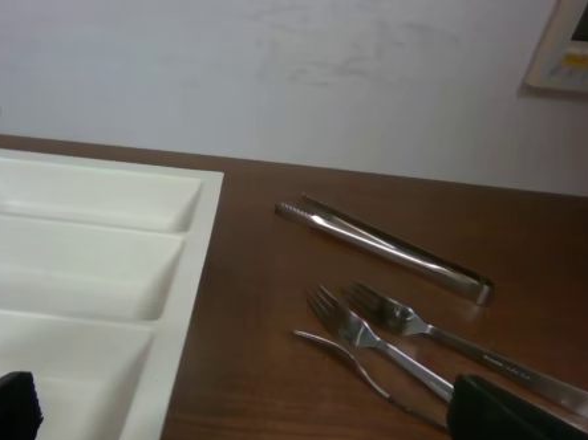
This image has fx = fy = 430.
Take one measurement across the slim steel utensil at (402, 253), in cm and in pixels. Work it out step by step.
Actual size ≈ 20.8 cm
Edges: (297, 207), (492, 294)
Size in the image = √((492 − 297)² + (294 − 207)²) = 214 px
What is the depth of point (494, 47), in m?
0.521
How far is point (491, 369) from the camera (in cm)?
31.8
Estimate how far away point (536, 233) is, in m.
0.507
